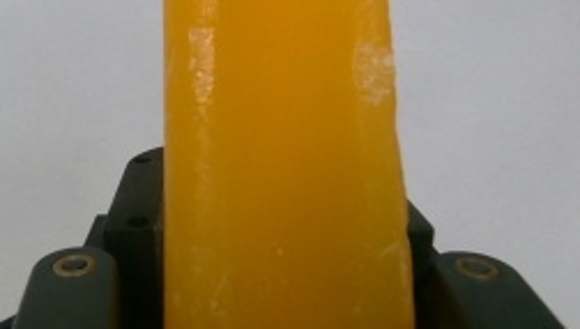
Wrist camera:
<question>Can you tell how far pixel [65, 277] is from the camera in mm?</question>
<answer>69mm</answer>
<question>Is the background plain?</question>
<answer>Yes, it's plain.</answer>
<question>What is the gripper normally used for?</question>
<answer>Grasping and holding things.</answer>
<question>Could you tell me how far apart the point @ [279, 212] and pixel [70, 187] really are in mm?</question>
<answer>138mm</answer>
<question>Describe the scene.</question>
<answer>A smooth, glossy object with a few scuffs and whitish marks fills the middle of the view, running off the top and bottom edges. Dark gripper parts show on both sides of it near the bottom. The background is plain and pale.</answer>
<question>Okay, how far behind the point @ [279, 212] does pixel [408, 173] sit in mm?</question>
<answer>139mm</answer>
